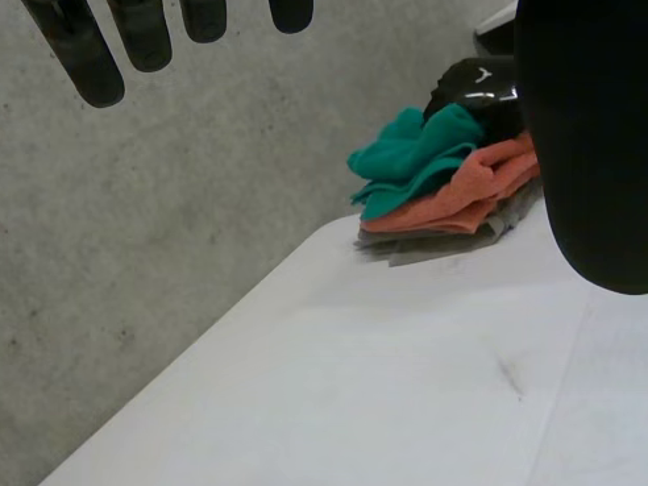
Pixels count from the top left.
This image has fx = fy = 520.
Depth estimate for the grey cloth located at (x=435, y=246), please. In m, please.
0.631 meters.

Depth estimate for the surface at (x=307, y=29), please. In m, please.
1.054 meters.

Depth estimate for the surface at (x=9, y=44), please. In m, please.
0.635 meters.

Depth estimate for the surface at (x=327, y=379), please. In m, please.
0.487 meters.

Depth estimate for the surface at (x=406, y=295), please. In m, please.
0.561 meters.

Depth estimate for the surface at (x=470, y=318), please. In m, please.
0.467 meters.

